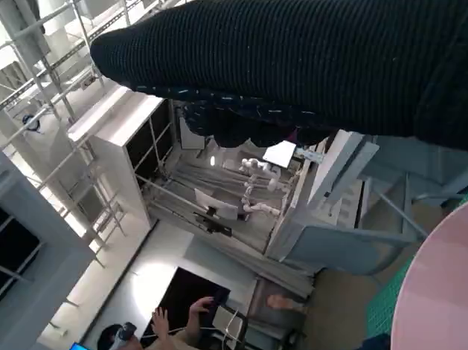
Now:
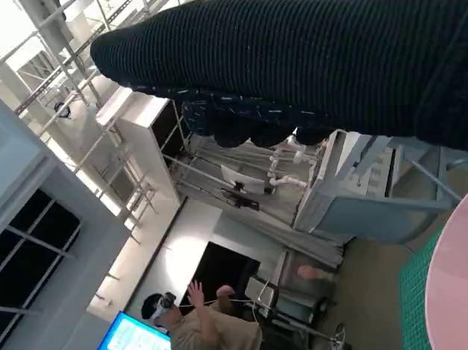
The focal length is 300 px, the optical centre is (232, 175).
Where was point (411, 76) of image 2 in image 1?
on the gripper
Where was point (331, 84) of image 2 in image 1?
on the gripper
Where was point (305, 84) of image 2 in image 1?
on the gripper
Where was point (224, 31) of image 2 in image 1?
moved
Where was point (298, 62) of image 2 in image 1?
on the gripper
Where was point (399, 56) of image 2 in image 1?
on the gripper
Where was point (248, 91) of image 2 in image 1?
on the gripper
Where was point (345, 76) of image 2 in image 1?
on the gripper
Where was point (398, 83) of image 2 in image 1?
on the gripper
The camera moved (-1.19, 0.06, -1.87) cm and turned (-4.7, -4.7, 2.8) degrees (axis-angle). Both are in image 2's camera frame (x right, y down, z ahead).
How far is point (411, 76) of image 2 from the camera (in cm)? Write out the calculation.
Match in image 1: it moves with the camera, so can't triangulate
Depth ≈ 5.9 cm
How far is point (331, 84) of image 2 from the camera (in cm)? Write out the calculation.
Match in image 1: it moves with the camera, so can't triangulate
Depth ≈ 6.6 cm
